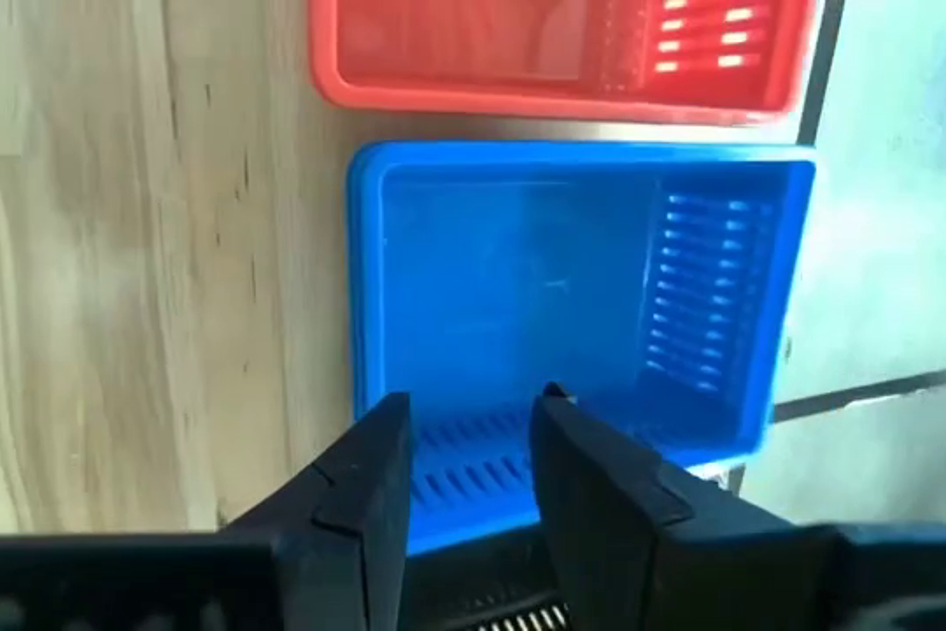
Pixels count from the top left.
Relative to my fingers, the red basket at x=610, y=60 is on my right.
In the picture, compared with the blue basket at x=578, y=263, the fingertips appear lower.
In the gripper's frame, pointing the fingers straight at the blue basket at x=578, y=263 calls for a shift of 7 cm right and 2 cm down.
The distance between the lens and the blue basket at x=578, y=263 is 29 cm.
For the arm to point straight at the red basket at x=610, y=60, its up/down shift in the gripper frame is 7 cm up.
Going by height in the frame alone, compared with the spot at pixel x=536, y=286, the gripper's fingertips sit lower.
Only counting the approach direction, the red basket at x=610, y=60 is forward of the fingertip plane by 18 cm.
